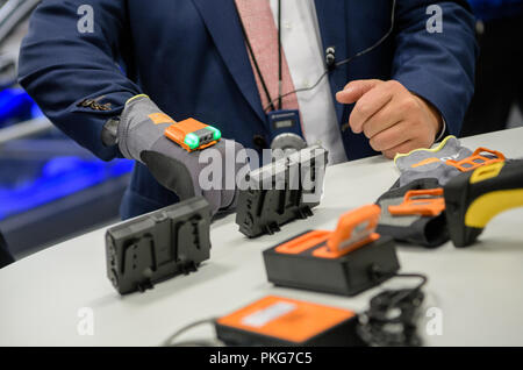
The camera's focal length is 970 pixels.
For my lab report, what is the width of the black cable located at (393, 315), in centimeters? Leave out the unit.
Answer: 4.8
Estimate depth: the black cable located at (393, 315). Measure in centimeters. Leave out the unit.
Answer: 75.5
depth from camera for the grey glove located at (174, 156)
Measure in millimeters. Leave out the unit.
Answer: 986
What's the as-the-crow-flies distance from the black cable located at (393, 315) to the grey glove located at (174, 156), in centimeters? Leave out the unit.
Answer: 32.7
